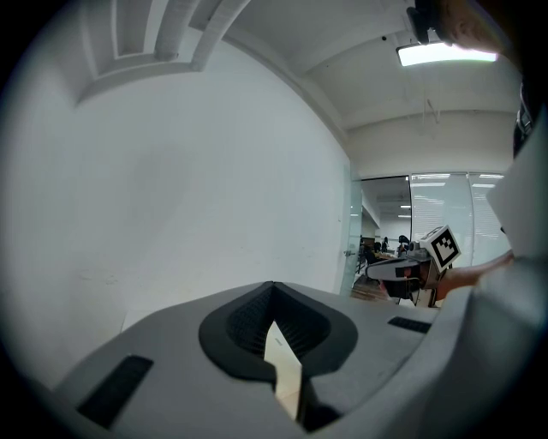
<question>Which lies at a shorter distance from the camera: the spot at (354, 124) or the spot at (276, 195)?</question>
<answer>The spot at (276, 195)</answer>
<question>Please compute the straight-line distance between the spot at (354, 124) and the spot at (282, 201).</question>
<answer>Around 2922 mm</answer>
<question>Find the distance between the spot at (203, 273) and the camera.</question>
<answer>Around 551 mm</answer>
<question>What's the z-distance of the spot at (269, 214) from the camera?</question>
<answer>Around 819 mm</answer>
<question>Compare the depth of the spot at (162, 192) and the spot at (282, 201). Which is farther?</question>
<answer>The spot at (282, 201)</answer>
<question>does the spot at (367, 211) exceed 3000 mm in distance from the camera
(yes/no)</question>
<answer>Yes</answer>
